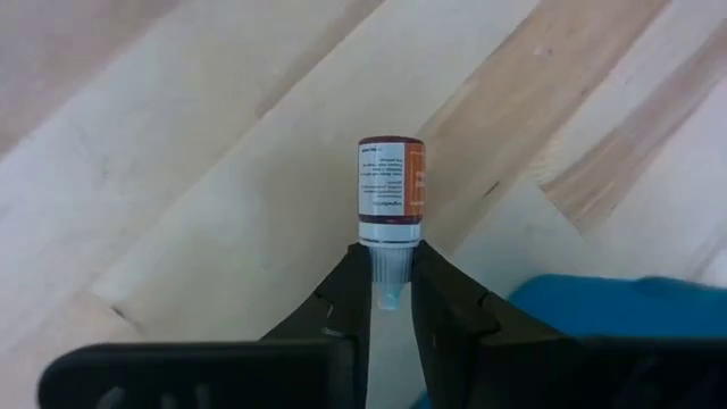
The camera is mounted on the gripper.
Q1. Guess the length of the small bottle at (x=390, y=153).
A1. 4.7 centimetres

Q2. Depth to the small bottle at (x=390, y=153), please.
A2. 9.5 centimetres

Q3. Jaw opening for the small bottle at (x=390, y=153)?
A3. 1.6 centimetres

